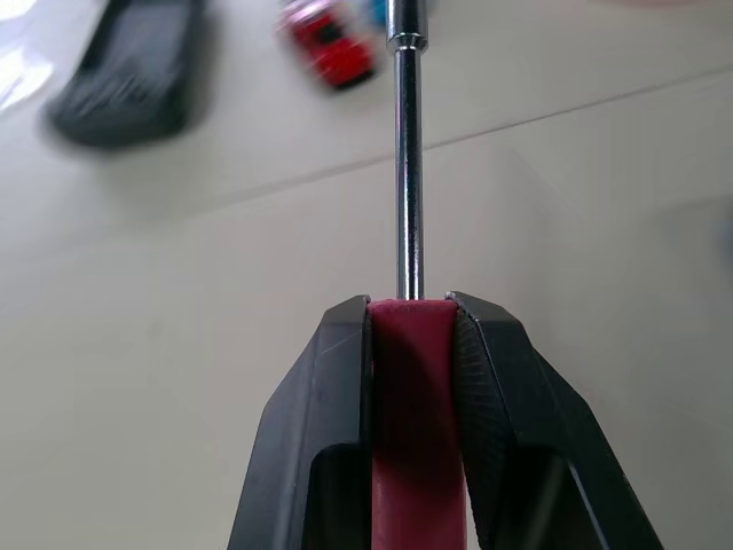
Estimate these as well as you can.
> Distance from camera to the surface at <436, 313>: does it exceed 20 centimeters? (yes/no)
no
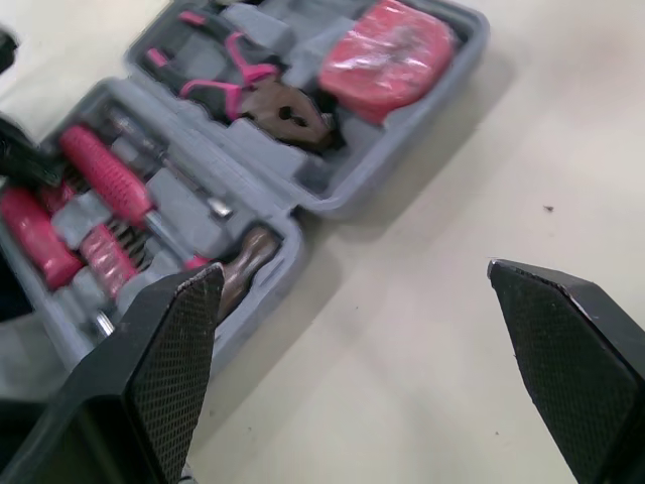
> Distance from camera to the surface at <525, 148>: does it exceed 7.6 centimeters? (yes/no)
yes
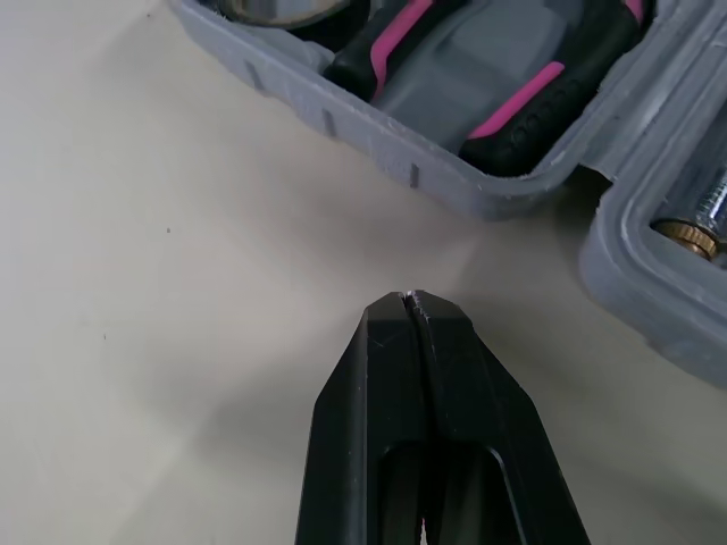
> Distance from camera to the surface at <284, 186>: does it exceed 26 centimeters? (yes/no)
no
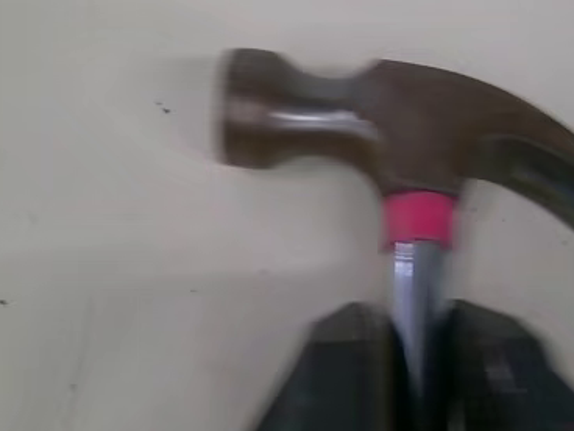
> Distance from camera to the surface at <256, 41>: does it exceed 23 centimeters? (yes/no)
no
